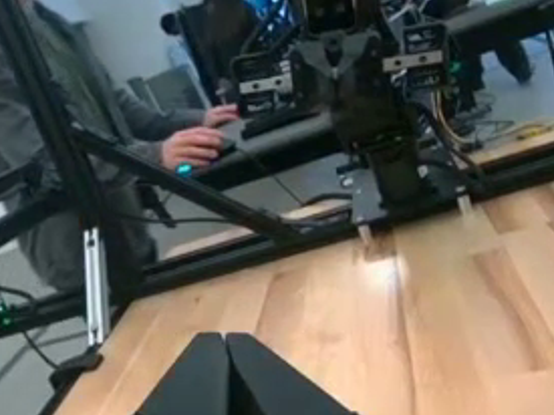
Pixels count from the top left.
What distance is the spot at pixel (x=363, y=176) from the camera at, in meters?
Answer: Approx. 0.816 meters
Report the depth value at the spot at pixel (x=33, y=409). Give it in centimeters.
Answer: Approx. 61.6 centimeters
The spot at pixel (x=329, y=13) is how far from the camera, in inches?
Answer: Approx. 23.6 inches
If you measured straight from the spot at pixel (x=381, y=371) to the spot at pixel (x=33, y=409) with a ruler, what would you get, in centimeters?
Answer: Approx. 35.1 centimeters
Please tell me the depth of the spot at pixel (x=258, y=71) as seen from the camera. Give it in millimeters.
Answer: Approx. 597 millimeters
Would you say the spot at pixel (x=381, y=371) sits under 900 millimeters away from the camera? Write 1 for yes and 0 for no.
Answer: 1
